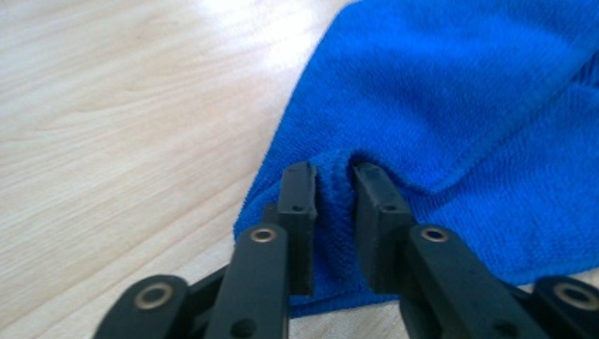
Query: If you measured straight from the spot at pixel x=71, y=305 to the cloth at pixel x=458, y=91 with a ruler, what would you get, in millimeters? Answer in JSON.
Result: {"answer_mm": 170}
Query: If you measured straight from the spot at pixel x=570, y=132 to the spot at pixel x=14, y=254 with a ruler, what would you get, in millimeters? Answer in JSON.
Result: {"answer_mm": 228}
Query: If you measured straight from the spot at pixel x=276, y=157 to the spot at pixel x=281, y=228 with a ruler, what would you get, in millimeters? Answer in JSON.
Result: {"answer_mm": 49}
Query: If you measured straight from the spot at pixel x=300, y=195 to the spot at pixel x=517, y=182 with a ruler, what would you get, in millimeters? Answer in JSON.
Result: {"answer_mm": 81}
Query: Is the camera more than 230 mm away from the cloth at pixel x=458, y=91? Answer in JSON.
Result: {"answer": false}
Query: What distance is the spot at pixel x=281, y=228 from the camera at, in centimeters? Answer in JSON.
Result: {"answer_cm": 7}
